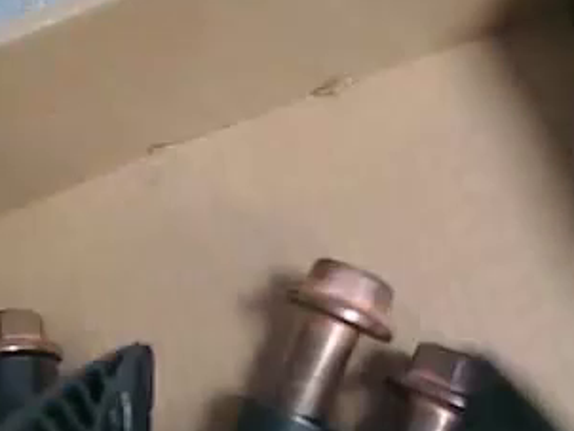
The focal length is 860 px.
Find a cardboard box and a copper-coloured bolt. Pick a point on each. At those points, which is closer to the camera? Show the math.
Cardboard box: at (483, 76), depth ≈ 17.9 cm
Copper-coloured bolt: at (348, 302), depth ≈ 14.8 cm
Comparison: 14.8 < 17.9
Closer to the camera: copper-coloured bolt
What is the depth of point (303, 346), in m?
0.150
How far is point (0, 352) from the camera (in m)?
0.158
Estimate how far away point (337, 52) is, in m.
0.175
